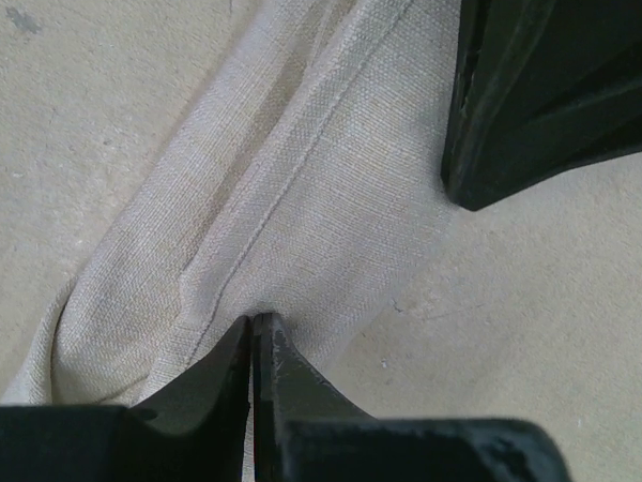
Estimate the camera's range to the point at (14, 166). 5.6 inches
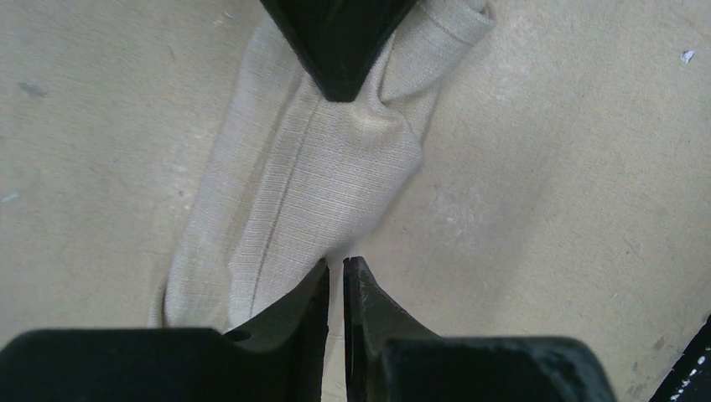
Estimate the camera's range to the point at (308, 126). 5.7 inches
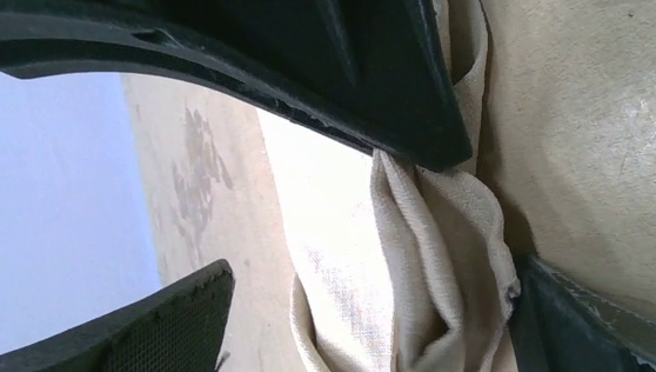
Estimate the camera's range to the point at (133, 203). 27.1 inches
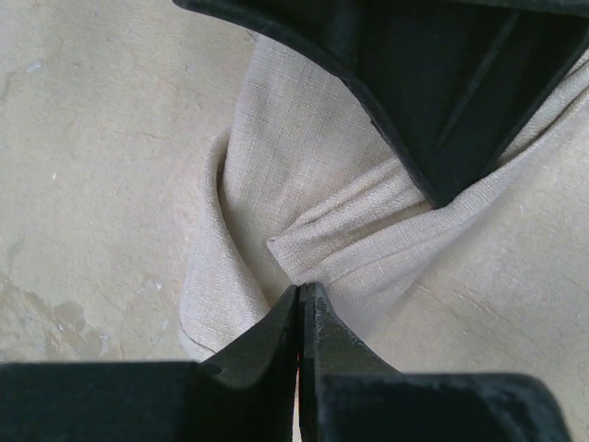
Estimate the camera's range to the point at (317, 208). 6.7 inches
